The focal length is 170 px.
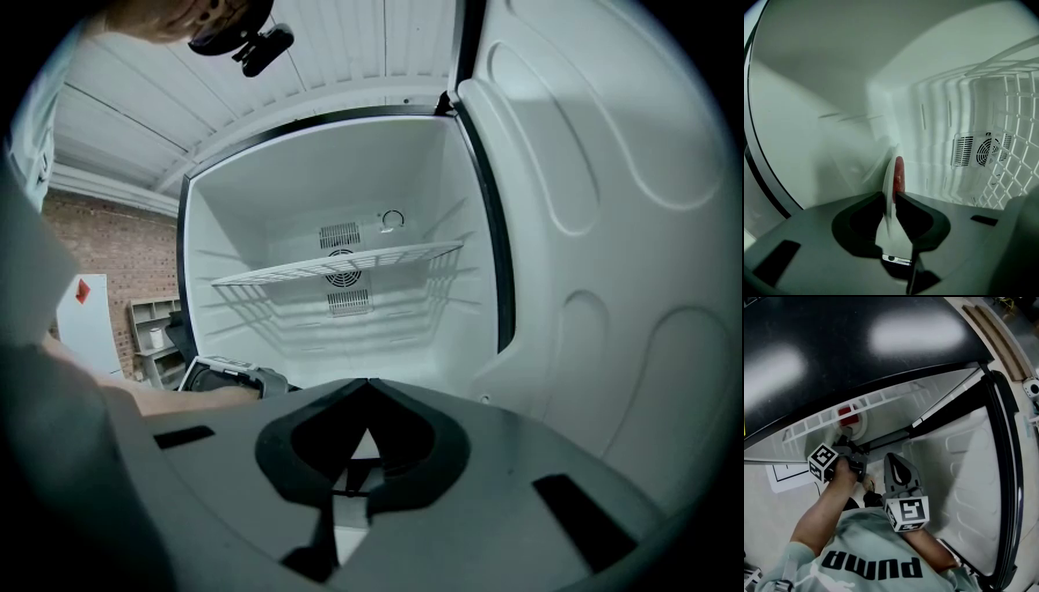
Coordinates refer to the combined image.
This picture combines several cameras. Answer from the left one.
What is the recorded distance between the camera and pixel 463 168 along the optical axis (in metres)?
0.16

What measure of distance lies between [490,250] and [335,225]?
30.6cm

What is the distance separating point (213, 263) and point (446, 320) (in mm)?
385

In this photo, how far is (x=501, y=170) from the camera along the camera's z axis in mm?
98

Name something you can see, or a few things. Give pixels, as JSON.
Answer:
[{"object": "wire shelf", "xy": [338, 264]}]

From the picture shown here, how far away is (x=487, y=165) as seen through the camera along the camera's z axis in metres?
0.12

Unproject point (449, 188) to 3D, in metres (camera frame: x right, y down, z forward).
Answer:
(0.105, -0.140, 0.197)

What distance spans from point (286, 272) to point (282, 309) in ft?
0.61

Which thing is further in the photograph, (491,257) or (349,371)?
(349,371)

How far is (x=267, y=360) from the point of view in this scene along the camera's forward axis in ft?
1.04

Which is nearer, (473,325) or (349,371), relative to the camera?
(473,325)

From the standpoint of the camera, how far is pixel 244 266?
0.951ft

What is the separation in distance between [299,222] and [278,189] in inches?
4.51

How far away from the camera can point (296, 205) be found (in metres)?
0.31

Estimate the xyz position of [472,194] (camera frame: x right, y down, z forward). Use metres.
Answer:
(0.111, -0.107, 0.157)

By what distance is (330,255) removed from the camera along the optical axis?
0.36 metres

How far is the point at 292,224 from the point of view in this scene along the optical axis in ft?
1.18

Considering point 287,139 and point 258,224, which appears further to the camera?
point 258,224
